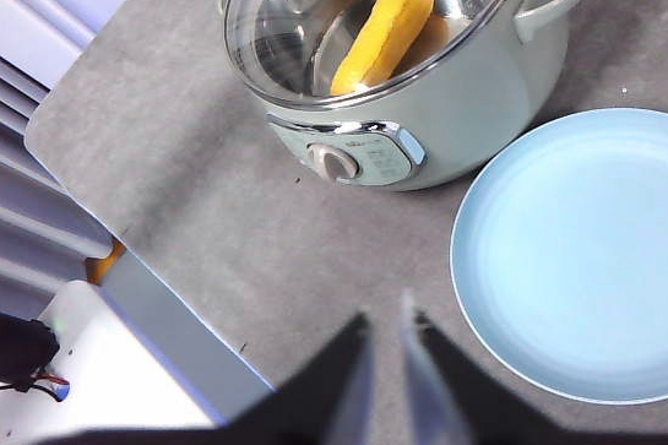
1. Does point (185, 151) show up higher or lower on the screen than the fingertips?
higher
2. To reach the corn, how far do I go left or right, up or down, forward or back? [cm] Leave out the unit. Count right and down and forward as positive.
(-0.4, -4.9, +33.7)
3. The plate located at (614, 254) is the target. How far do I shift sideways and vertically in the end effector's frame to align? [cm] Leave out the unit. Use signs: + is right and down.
(+14.9, +8.5)
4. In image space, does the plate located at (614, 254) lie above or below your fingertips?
above
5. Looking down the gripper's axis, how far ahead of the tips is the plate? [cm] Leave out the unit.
21.7
